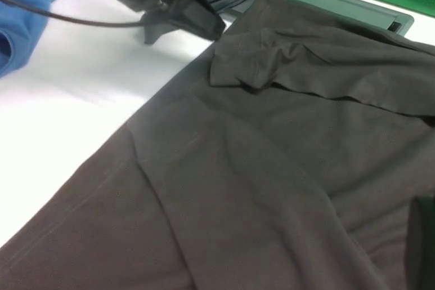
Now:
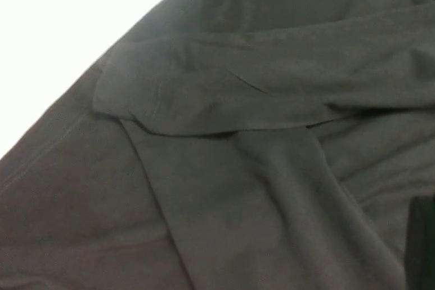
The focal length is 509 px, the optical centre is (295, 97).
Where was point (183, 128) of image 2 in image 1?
[205, 183]
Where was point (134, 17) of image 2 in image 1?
[160, 82]
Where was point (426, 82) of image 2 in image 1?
[427, 141]
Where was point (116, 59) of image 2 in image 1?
[144, 120]
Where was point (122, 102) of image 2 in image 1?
[149, 159]
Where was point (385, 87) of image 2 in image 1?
[389, 145]
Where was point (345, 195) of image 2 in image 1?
[355, 245]
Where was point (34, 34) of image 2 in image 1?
[69, 97]
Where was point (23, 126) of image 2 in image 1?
[58, 182]
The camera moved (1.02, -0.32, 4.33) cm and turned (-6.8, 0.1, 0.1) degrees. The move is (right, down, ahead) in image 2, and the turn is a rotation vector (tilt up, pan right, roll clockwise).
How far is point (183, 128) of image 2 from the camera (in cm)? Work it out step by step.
Same point in image 1: (205, 183)
Lens distortion: small
Corrected for the turn = (205, 183) rotated by (6.8, -0.1, -0.1) degrees = (205, 122)
Disparity in x = 205 − 183 = 22 px
Pixels from centre = 205 − 295 = -90 px
Depth = (focal length × move right − pixels from centre × move ahead) ÷ disparity = (509 × 1.02 − (-90) × 4.33) ÷ 22 = (519.18 − (-389.7)) ÷ 22 = 908.88 ÷ 22 = 41.3 cm
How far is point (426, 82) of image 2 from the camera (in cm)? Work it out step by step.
Same point in image 1: (427, 141)
Lens distortion: small
Corrected for the turn = (427, 141) rotated by (6.8, -0.1, -0.1) degrees = (426, 80)
Disparity in y = 80 − 82 = -2 px, too small to triangulate
Depth by eye ≈ 44.2 cm
